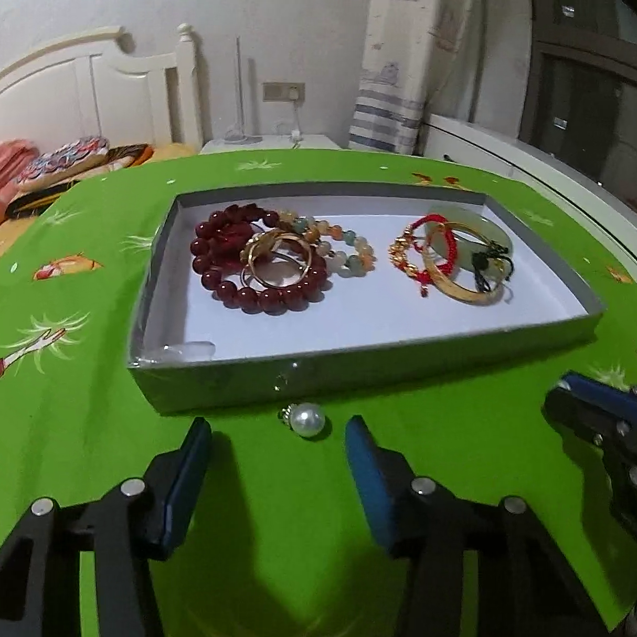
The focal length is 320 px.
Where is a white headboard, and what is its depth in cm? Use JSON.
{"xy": [129, 98], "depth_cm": 91.8}
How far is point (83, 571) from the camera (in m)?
0.084
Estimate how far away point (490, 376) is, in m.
0.142
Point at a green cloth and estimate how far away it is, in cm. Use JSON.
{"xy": [278, 581], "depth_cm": 8.8}
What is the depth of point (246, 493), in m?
0.110
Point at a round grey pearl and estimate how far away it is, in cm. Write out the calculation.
Position in the image: (307, 420)
Endpoints: (288, 420), (325, 420)
Apparent size = 325 − 288 = 37 px
Actual size ≈ 1.4 cm
Distance from the camera = focal length × actual size ÷ apparent size = 320 × 1.4 ÷ 37 = 12.1 cm
